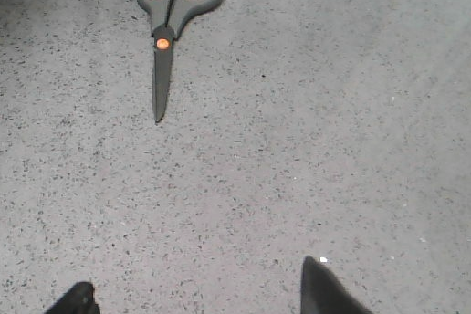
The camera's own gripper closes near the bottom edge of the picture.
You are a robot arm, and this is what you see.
**Question:** With depth held fixed, what translation aligns the gripper with the scissors, in cm? Answer in a sentence.
**Answer:** Jog 2.7 centimeters left and 7.7 centimeters up.

**Question:** Would the scissors remain out ahead of the end effector after it moves 80 centimeters forward?
**Answer:** No

